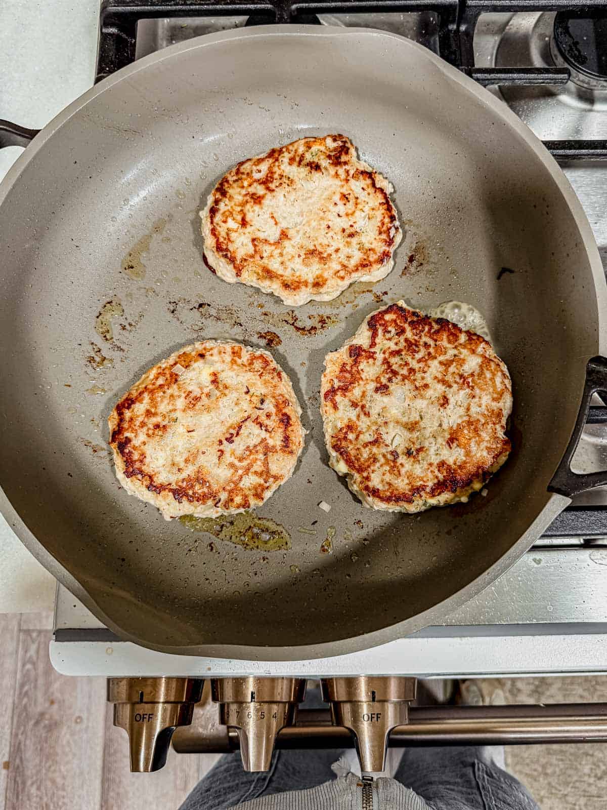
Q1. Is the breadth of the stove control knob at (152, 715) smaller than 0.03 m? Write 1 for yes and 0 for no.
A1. 0

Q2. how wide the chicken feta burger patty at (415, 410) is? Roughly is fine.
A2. 10 cm

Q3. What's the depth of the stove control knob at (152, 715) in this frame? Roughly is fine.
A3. 43 cm

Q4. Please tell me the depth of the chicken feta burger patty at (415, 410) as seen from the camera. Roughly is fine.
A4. 45 cm

